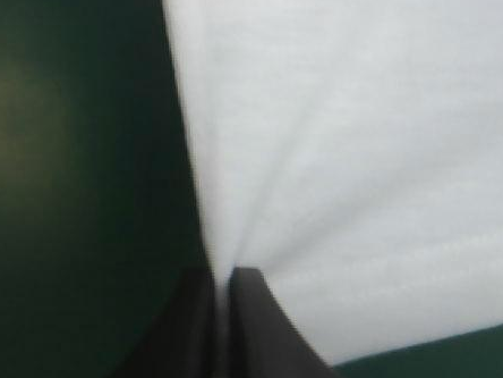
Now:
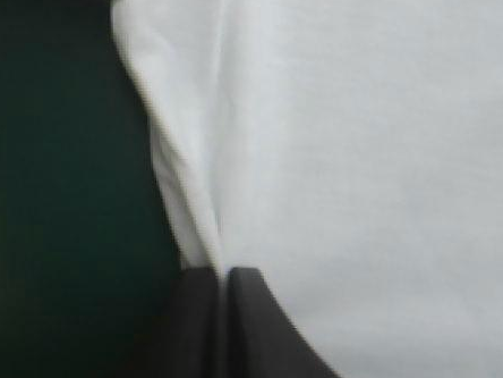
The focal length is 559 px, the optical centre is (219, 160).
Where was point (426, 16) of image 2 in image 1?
out of view
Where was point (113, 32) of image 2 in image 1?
out of view
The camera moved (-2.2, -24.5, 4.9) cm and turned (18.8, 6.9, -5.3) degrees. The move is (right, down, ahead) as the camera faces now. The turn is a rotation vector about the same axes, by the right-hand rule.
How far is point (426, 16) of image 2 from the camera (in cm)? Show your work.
Same point in image 1: out of view, so can't triangulate
Depth by eye ≈ 14.0 cm
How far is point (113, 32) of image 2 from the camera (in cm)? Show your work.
Same point in image 1: out of view, so can't triangulate
Depth by eye ≈ 12.5 cm
